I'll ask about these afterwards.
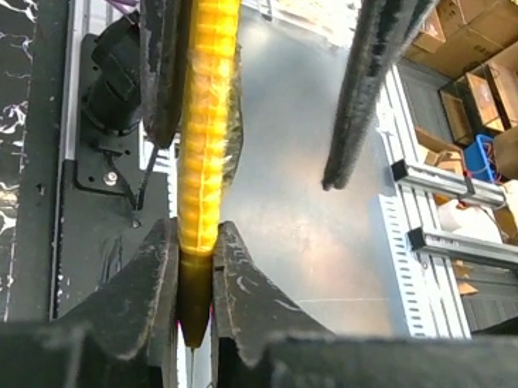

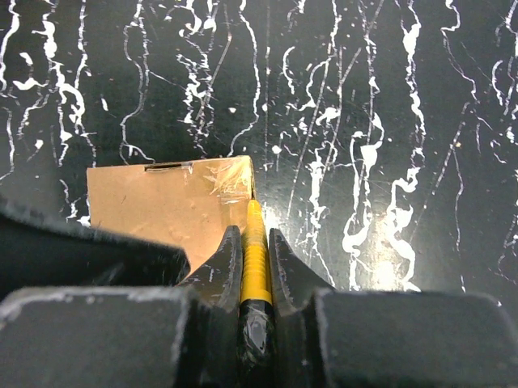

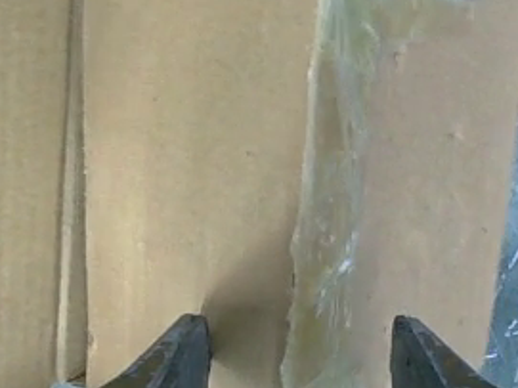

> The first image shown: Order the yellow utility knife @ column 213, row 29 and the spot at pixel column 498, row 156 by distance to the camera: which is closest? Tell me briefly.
The yellow utility knife @ column 213, row 29 sits closer.
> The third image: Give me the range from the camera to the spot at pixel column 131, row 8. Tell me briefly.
I'd say 6.0 in.
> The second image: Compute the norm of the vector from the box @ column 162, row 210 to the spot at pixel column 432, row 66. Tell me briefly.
Best guess: 10.2 in.
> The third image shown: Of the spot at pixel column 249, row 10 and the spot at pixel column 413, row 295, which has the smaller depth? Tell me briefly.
Closer: the spot at pixel column 249, row 10
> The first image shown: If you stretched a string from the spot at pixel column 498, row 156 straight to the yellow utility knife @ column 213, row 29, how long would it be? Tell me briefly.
I get 109.7 in.
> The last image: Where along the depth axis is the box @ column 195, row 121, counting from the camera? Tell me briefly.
It's about 5.7 in away.
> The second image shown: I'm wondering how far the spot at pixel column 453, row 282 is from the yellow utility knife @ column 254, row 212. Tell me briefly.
Somewhere around 8.5 in.
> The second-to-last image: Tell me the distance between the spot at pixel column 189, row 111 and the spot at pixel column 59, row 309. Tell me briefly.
About 9.6 in apart.
